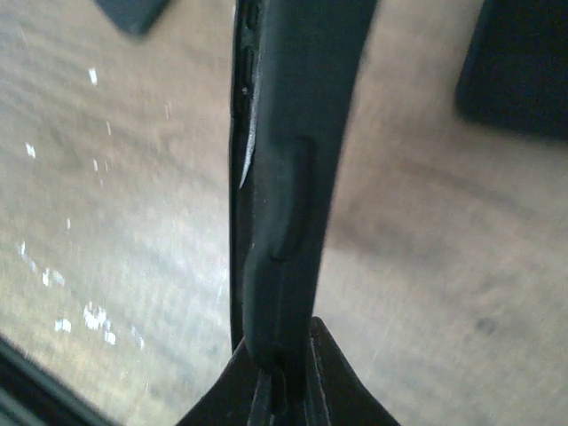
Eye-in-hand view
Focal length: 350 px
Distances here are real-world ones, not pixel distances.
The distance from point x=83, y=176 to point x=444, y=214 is 9 inches.
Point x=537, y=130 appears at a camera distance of 6 inches.
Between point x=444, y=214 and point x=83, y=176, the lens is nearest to point x=444, y=214.
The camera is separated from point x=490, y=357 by 7 inches.
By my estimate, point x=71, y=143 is 9 inches from the camera.
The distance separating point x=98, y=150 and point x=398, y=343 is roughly 9 inches.
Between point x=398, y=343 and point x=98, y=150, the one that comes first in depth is point x=398, y=343.
